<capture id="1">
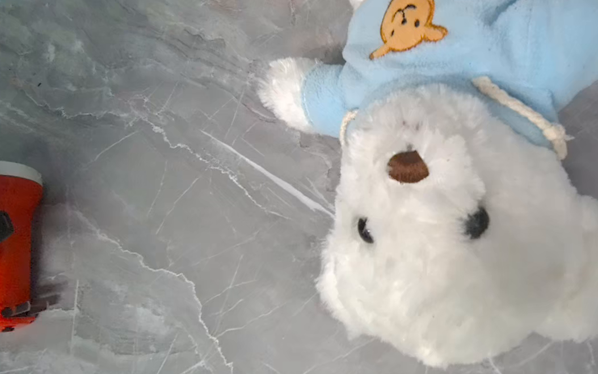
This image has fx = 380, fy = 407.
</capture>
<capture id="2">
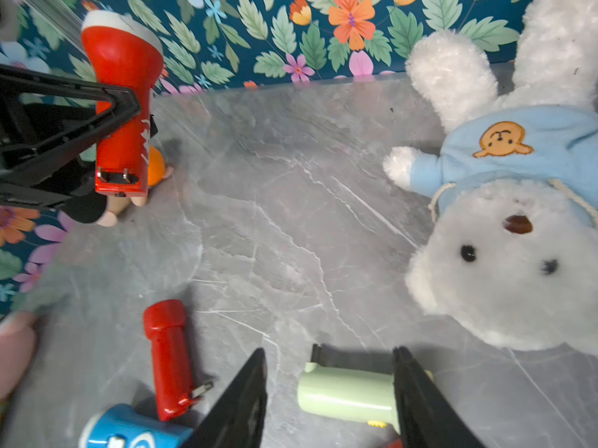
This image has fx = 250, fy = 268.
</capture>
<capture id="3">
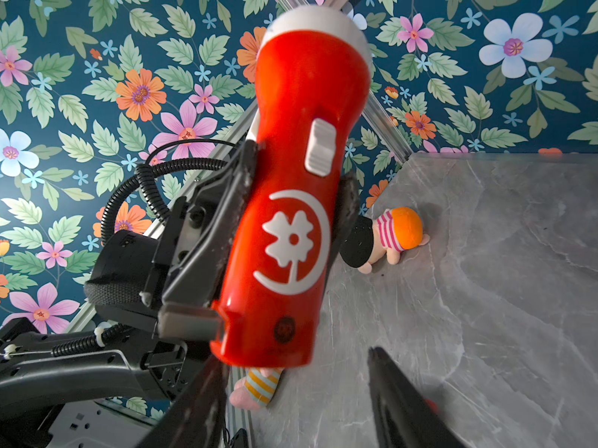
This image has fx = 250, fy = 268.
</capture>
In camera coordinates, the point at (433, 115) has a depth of 54.4 cm.
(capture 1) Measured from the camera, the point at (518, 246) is 13.1 cm away.
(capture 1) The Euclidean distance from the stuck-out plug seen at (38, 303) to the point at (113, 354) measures 8.5 cm.
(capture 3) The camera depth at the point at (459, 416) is 31.0 cm.
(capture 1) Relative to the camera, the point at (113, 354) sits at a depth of 30.4 cm.
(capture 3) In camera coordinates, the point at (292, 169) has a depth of 8.3 cm.
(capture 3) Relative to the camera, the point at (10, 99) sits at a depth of 45.4 cm.
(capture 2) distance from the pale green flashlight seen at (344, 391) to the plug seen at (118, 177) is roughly 23.9 cm
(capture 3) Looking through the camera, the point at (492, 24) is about 33.7 cm away.
